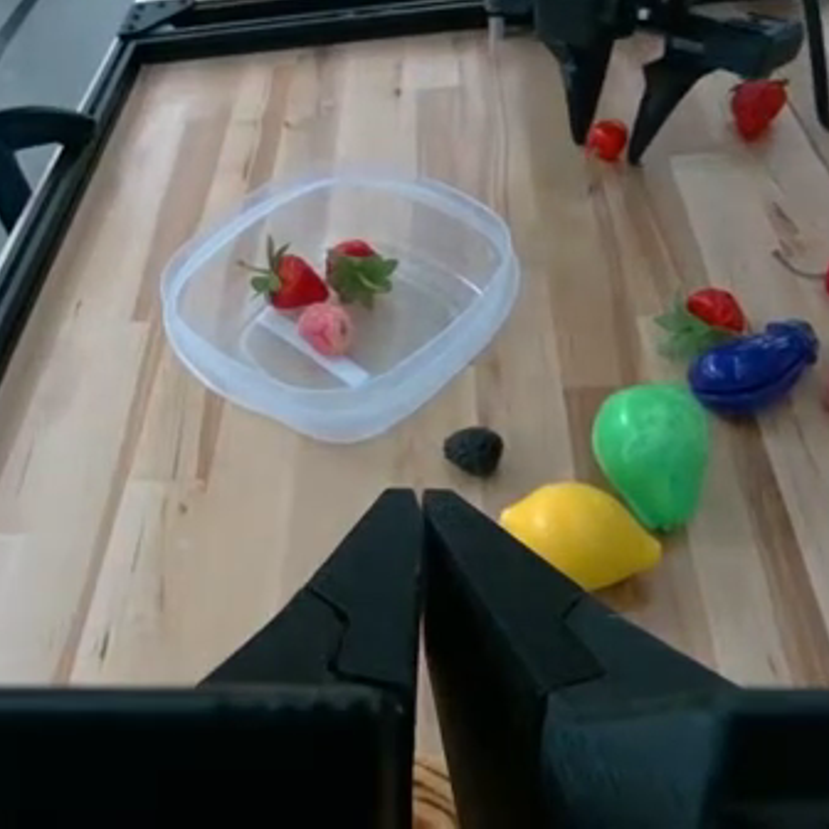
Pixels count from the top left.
(1) Which side of the black berry at pixel x=477, y=447 is its far side from the gripper, right or left, as the camera sees it?
Solution: right
(2) To place a caption next to the black berry at pixel x=477, y=447 outside the gap between the black berry at pixel x=477, y=447 and the gripper, should it sit to the right or left of the black berry at pixel x=477, y=447?
Solution: right
